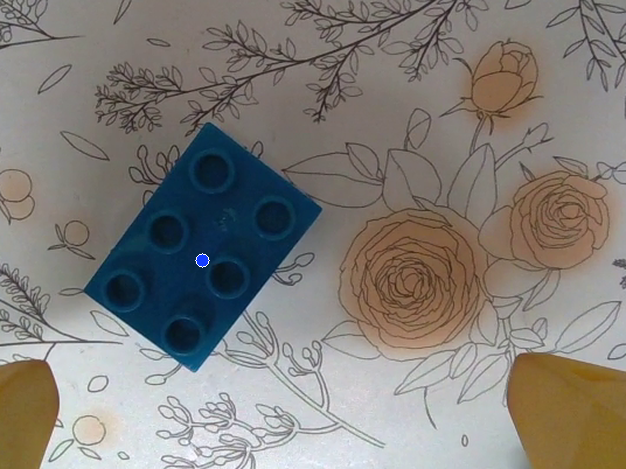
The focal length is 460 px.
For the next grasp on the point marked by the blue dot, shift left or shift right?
Left
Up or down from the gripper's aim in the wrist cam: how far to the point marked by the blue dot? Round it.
0.02 metres up
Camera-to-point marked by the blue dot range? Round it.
0.10 metres
